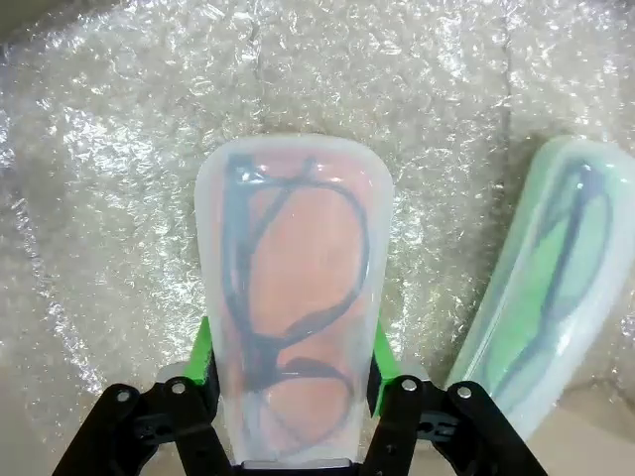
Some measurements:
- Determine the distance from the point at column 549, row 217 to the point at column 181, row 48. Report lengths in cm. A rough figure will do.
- Approximately 14 cm
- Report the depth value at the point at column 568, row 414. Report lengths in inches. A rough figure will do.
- Approximately 7 in
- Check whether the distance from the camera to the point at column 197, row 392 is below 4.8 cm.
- No
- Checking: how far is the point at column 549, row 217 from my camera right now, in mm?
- Approximately 108 mm
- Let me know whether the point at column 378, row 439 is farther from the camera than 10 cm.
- No
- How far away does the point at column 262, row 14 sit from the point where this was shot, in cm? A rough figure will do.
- Approximately 10 cm
